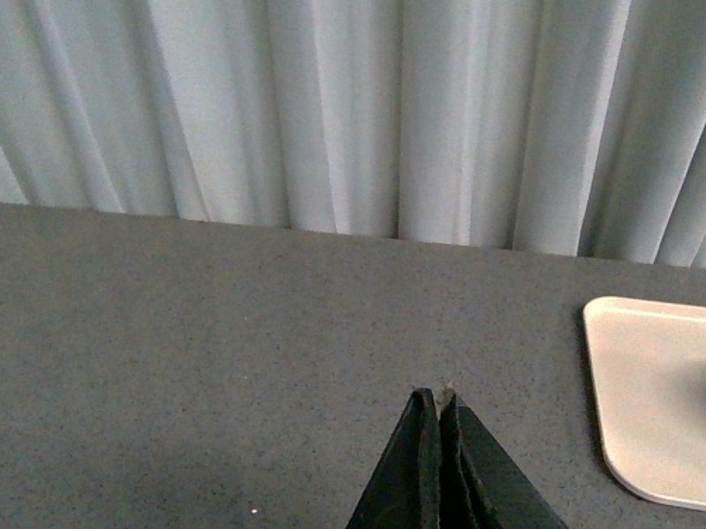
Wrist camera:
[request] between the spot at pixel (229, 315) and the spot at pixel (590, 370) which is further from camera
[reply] the spot at pixel (229, 315)
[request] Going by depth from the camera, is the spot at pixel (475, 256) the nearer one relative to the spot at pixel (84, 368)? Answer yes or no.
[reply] no
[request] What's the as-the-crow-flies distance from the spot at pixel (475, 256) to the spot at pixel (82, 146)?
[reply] around 46.3 centimetres
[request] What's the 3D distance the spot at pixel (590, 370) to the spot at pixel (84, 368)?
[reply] around 41.2 centimetres
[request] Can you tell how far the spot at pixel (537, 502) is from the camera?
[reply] around 6.9 centimetres
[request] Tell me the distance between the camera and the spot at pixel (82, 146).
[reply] around 66.1 centimetres
